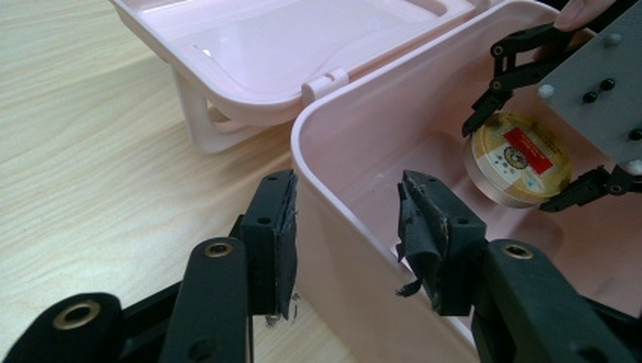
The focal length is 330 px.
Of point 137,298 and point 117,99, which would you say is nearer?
point 137,298

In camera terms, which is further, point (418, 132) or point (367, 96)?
point (418, 132)

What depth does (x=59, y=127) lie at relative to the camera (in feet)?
0.815

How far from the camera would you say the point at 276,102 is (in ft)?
0.452

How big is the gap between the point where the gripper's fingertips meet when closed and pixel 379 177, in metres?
0.162

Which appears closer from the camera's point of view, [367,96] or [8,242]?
[367,96]

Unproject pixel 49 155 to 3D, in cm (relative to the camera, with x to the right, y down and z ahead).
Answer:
(-19.6, -1.9, 23.5)

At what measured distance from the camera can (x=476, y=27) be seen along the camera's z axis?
19.9cm

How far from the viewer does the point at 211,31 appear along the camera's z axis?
0.664 feet

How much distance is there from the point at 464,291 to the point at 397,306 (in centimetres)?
4.4

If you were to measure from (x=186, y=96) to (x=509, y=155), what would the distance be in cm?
21.2

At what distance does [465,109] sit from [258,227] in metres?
0.263

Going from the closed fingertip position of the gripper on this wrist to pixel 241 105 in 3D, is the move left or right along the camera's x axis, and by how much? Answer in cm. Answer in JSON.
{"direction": "left", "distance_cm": 4.3}

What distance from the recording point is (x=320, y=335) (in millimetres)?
203

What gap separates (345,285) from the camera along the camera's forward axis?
0.144 meters

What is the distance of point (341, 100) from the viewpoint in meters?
0.138

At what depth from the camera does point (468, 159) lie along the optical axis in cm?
23.5

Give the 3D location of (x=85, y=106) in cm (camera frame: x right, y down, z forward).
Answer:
(-18.9, -6.0, 26.2)

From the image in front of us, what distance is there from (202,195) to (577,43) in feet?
0.814

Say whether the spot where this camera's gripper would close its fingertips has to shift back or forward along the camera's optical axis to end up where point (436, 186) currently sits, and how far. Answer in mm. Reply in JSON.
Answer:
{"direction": "back", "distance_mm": 20}

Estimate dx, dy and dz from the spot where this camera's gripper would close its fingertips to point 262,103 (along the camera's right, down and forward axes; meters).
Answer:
(-0.034, -0.040, 0.023)

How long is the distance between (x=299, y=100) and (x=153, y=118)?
0.181m

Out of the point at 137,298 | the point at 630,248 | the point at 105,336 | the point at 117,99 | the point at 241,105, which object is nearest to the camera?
the point at 105,336

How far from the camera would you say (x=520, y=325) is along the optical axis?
0.053 metres

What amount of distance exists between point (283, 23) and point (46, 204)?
7.84 inches

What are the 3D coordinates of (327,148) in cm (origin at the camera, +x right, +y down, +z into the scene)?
(0.4, -1.7, 16.9)

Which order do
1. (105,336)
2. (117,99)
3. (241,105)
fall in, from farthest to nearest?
(117,99) > (241,105) > (105,336)
